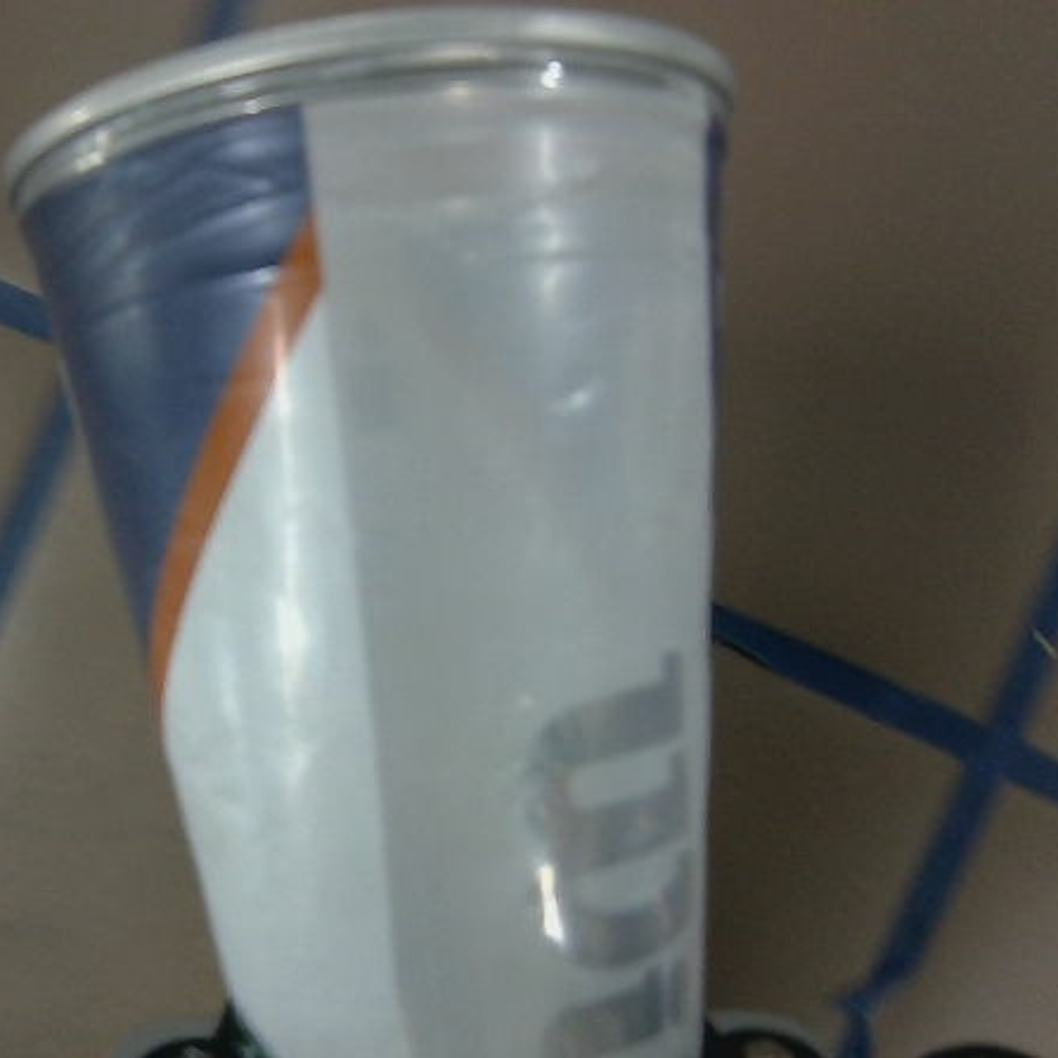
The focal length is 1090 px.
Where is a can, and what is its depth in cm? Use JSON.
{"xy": [379, 271], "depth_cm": 13.5}
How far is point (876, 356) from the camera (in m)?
0.260
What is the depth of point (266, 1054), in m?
0.117
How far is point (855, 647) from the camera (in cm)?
26.1
